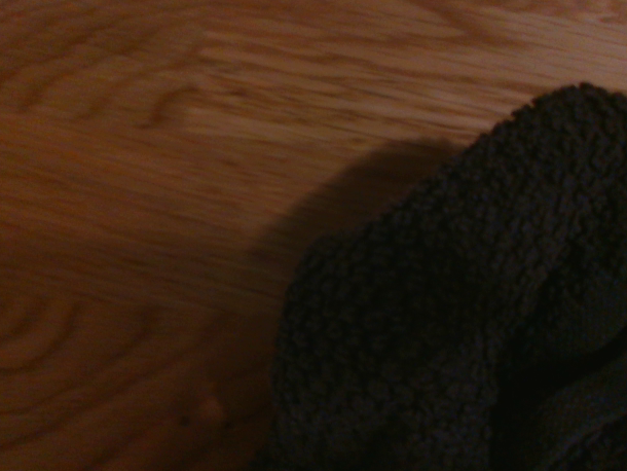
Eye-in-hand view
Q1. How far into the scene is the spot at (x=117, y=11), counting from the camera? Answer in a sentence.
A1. Its depth is about 182 mm.

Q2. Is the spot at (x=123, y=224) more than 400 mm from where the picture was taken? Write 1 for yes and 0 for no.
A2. 0

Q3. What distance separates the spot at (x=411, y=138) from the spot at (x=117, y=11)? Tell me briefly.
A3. Just about 93 mm.

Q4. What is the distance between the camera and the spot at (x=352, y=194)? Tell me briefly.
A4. 177 mm, roughly.

